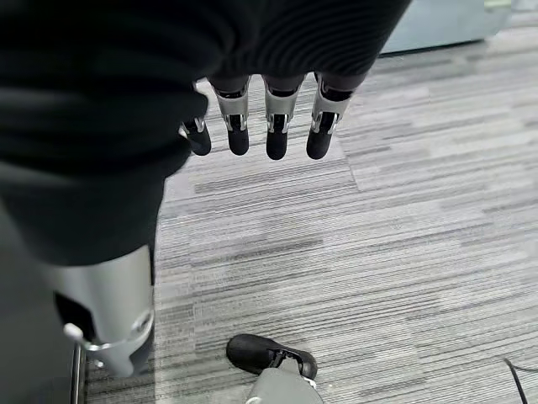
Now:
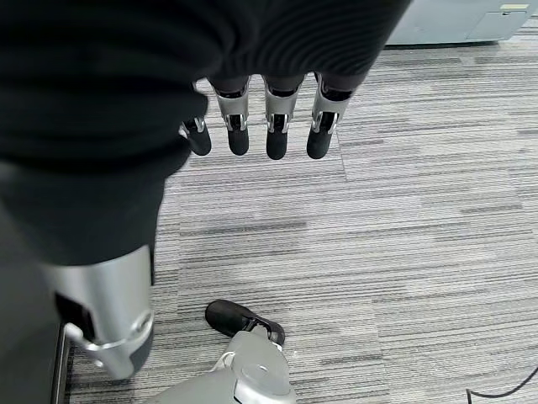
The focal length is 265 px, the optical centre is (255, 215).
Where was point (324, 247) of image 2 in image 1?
[346, 263]
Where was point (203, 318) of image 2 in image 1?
[224, 356]
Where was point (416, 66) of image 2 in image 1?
[409, 71]
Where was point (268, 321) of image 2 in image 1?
[297, 351]
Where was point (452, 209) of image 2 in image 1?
[473, 211]
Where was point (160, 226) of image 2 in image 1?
[169, 258]
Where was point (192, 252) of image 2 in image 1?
[206, 284]
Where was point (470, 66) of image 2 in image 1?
[462, 65]
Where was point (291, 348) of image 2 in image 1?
[325, 381]
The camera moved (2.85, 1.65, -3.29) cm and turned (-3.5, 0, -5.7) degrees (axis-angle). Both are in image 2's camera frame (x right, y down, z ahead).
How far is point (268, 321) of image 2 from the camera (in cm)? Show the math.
Match in image 1: (297, 351)
Lens distortion: small
Corrected for the turn = (297, 351) rotated by (3.5, 0, 5.7) degrees = (283, 335)
Parallax in x = 283 - 268 = 15 px
Pixels from centre = 283 - 255 = 28 px
Depth = (focal length · move right - pixels from centre · move ahead) / parallax = (265 · 2.85 - 28 · (-3.29)) / 15 = (755.25 - (-92.12)) / 15 = 847.37 / 15 = 56.5 cm
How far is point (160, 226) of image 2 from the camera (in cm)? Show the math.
Match in image 1: (169, 258)
Lens distortion: small
Corrected for the turn = (169, 258) rotated by (3.5, 0, 5.7) degrees = (167, 233)
Parallax in x = 167 - 160 = 7 px, too small to triangulate
Depth ≈ 67.7 cm
